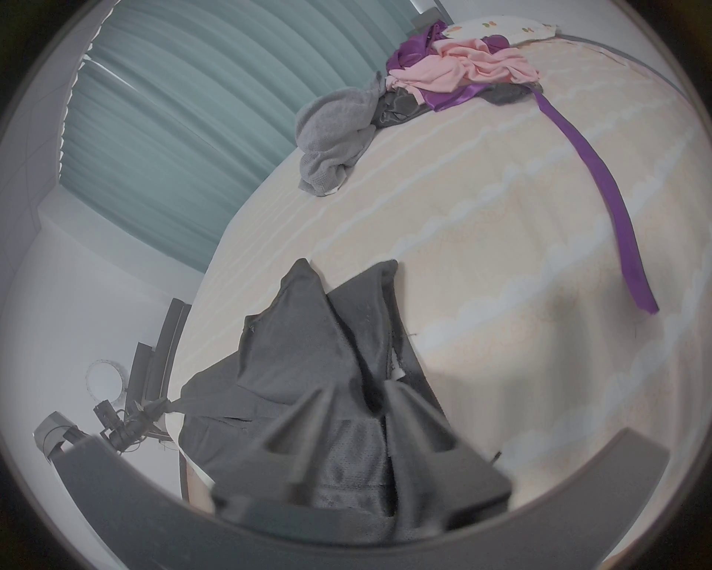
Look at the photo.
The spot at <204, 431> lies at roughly 23 cm from the camera.
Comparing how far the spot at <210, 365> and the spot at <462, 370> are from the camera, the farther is the spot at <210, 365>.
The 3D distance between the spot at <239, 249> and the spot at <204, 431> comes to 49 cm.
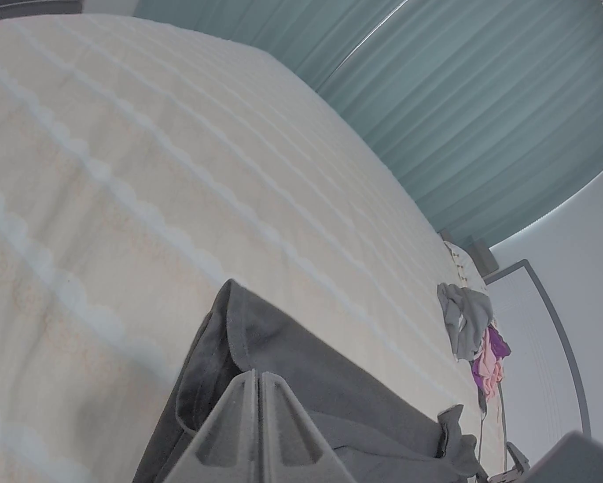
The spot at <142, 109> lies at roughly 19 cm from the camera.
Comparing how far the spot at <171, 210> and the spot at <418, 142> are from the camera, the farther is the spot at <418, 142>.
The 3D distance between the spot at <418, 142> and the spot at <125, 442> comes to 173 cm.
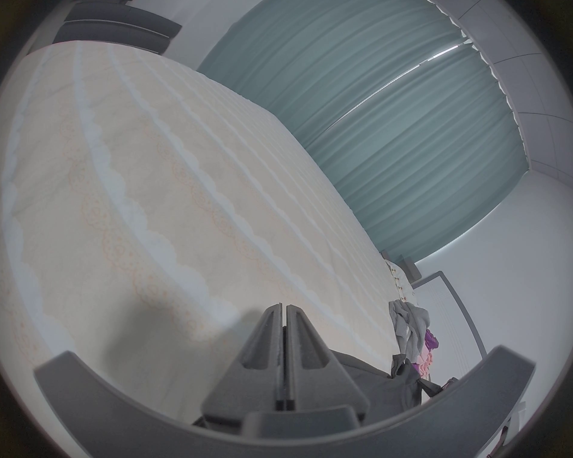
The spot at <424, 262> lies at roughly 137 cm from the camera.
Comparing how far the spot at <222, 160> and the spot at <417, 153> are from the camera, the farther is the spot at <417, 153>.
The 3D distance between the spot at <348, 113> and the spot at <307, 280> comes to 146 cm.
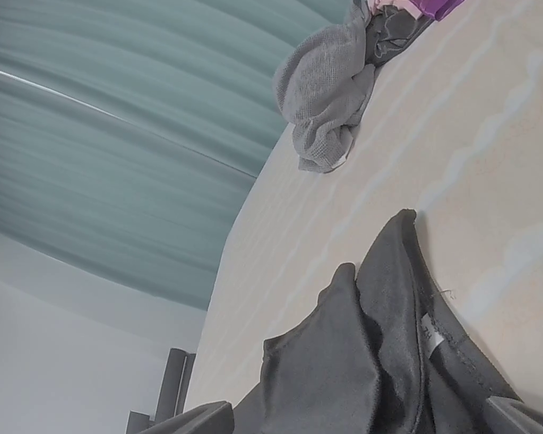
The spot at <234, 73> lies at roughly 149 cm from the camera.
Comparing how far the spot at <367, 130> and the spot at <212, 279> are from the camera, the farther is the spot at <212, 279>.
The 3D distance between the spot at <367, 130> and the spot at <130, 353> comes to 266 cm.
